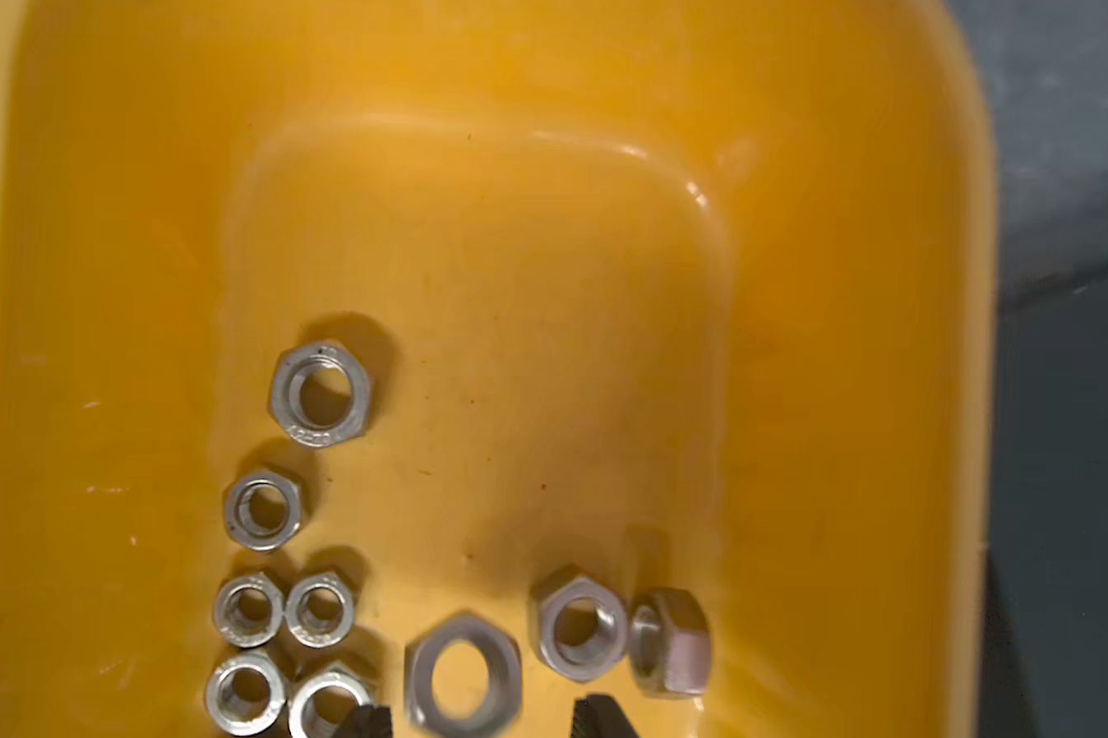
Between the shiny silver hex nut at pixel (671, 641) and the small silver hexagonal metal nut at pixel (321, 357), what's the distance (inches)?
about 4.2 inches
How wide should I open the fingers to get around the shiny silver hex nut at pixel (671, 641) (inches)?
about 0.8 inches
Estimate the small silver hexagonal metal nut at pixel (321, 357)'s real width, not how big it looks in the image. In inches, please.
about 1.0 inches
